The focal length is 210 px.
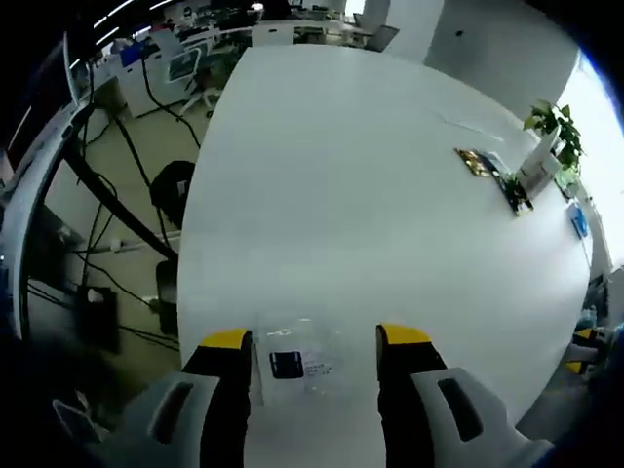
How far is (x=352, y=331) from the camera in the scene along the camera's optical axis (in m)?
0.14

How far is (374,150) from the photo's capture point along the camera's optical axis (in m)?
0.24

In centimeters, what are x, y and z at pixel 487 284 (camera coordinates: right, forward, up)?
(19.5, 16.9, -5.7)

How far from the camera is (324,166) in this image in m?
0.22

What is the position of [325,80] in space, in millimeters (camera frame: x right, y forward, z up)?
(19, 342, 318)

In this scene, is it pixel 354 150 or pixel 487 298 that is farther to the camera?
pixel 354 150

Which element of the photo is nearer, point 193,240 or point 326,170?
point 193,240

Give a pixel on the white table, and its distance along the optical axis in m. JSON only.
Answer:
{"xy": [370, 195], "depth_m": 0.205}

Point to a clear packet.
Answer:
(297, 363)

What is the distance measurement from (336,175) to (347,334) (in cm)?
15.6

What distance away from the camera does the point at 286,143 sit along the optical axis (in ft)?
0.76

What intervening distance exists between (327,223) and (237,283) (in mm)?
93

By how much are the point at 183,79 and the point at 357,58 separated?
6.383 ft

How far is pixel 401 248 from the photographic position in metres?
0.18

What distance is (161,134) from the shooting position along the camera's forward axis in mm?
1352

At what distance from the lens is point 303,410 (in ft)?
0.37

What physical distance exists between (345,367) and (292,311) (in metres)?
0.06

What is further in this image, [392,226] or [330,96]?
[330,96]

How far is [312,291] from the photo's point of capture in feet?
0.52
